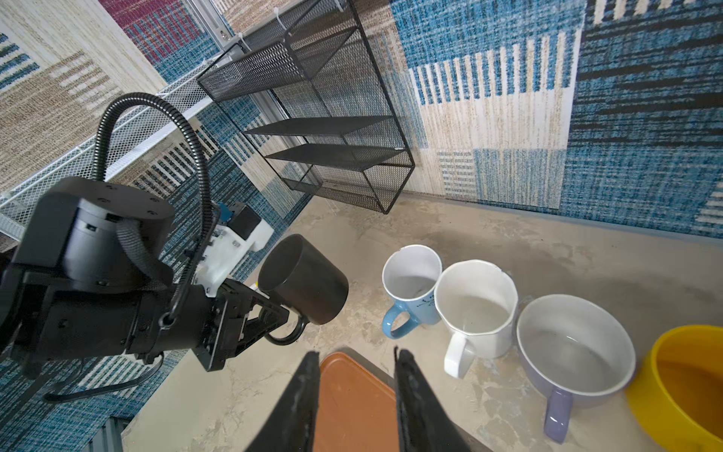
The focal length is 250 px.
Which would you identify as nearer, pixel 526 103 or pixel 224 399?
pixel 526 103

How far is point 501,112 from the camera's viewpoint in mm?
375

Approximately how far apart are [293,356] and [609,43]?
58.5 centimetres

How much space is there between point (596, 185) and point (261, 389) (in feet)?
2.02

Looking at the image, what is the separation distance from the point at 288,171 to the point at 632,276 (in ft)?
2.47

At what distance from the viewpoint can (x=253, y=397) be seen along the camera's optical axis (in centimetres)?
44.5

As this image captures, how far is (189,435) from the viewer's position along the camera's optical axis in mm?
453

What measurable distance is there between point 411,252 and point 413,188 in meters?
0.27

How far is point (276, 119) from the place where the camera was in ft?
2.27

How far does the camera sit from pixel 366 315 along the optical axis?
45.0 centimetres

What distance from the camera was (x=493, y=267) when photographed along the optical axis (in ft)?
0.94

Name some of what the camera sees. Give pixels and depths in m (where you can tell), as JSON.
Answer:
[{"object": "lilac cup", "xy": [575, 343], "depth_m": 0.302}, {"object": "white mug", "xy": [475, 309]}, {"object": "blue mug", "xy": [411, 281], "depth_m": 0.397}, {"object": "orange tray", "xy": [353, 403], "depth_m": 0.366}]

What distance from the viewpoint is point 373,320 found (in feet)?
1.43

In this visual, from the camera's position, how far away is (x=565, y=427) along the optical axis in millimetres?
219

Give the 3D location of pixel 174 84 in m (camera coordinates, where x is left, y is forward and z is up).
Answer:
(0.376, 0.524, 0.267)

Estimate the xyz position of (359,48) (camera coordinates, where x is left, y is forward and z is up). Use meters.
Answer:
(-0.004, 0.422, 0.271)

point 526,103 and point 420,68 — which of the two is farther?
point 420,68

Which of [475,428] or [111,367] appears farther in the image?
[111,367]
